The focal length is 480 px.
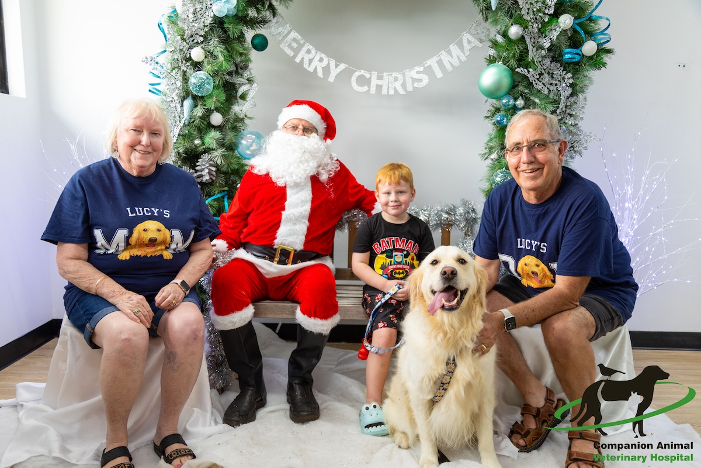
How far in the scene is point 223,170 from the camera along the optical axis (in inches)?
110

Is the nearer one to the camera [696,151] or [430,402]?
[430,402]

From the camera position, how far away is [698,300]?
3373 mm

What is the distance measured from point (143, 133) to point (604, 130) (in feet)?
9.51

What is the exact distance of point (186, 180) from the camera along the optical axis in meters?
2.24

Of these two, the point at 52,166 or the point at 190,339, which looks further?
the point at 52,166

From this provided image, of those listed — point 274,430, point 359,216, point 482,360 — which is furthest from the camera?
point 359,216

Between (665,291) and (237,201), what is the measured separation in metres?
2.98

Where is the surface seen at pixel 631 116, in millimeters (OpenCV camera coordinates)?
(1907, -798, 3268)

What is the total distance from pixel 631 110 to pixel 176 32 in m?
2.94

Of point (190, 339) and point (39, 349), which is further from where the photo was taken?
point (39, 349)

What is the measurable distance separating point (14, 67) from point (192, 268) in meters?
2.05

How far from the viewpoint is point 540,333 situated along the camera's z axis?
7.38 ft

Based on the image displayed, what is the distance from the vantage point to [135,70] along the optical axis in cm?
323

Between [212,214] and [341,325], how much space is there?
129cm

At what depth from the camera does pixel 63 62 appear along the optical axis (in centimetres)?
321

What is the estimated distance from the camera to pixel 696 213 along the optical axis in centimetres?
330

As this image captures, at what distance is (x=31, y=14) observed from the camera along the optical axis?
3.11 meters

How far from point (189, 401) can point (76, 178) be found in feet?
3.60

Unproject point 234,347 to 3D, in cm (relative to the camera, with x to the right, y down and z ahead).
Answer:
(-56, 55, 233)

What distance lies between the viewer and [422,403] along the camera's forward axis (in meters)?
1.89

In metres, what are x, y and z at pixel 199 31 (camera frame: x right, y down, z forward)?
(-0.83, -1.12, 2.66)

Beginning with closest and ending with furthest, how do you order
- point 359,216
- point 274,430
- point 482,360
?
1. point 482,360
2. point 274,430
3. point 359,216
